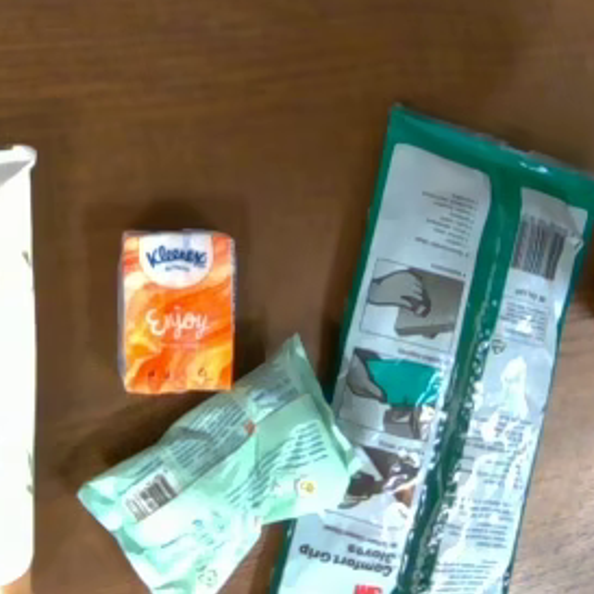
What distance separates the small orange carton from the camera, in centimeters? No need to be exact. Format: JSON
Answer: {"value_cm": 33}
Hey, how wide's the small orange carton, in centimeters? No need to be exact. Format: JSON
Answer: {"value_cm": 5}
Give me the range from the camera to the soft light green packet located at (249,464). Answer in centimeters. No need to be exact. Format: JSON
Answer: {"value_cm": 33}
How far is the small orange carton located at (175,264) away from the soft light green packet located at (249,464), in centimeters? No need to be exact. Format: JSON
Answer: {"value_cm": 10}
